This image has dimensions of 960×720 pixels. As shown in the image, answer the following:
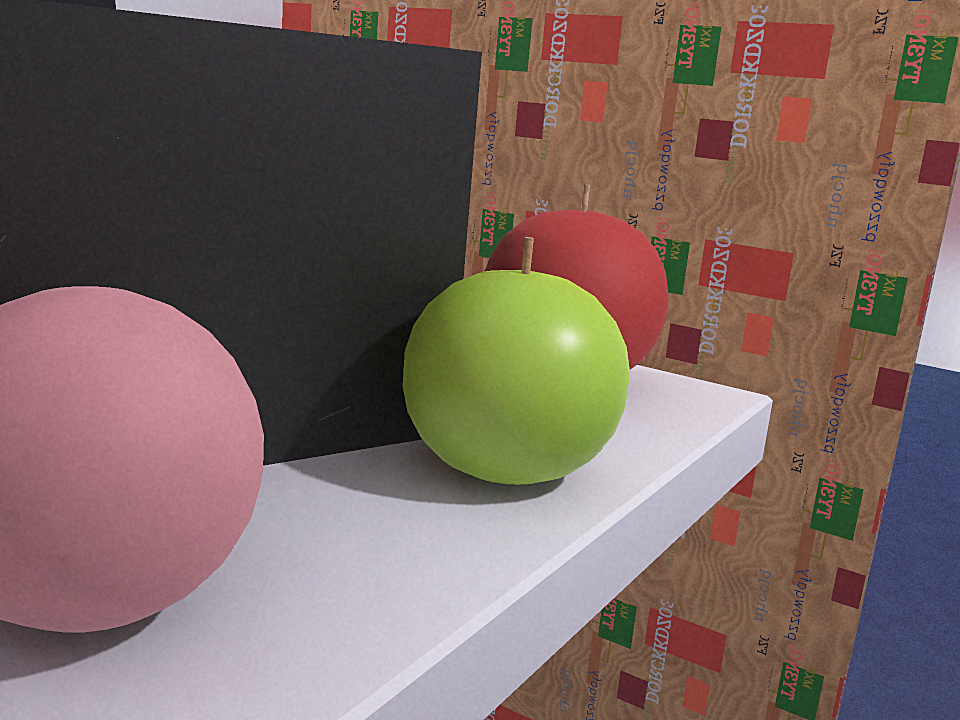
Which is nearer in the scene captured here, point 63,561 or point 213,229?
point 63,561

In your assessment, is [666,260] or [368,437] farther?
[666,260]

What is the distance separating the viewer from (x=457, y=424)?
0.25 m

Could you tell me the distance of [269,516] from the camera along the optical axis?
0.804ft

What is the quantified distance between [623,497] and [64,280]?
0.525ft

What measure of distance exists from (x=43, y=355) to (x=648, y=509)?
0.592ft

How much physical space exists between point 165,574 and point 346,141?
5.38 inches

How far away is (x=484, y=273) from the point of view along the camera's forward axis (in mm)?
273

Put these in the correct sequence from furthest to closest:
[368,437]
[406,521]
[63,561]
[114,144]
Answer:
1. [368,437]
2. [406,521]
3. [114,144]
4. [63,561]

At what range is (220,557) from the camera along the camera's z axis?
185mm

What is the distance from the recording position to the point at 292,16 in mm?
929

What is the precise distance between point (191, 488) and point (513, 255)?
0.21m

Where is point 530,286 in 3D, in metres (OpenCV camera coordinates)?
(0.014, -0.020, 0.260)

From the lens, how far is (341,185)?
0.27 m

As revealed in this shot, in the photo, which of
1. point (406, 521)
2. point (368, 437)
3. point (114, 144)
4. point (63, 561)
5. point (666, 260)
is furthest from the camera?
point (666, 260)

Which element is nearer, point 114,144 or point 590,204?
point 114,144

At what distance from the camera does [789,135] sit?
70.2 cm

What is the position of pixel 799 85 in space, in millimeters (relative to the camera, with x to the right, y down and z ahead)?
(231, -198, 691)

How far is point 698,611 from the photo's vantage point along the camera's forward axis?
81.4 cm

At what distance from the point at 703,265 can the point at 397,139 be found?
52.2cm

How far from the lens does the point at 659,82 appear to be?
2.448 feet

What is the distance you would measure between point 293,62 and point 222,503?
127 millimetres

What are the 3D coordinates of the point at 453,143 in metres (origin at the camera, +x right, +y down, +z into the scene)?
(-0.008, -0.064, 0.284)
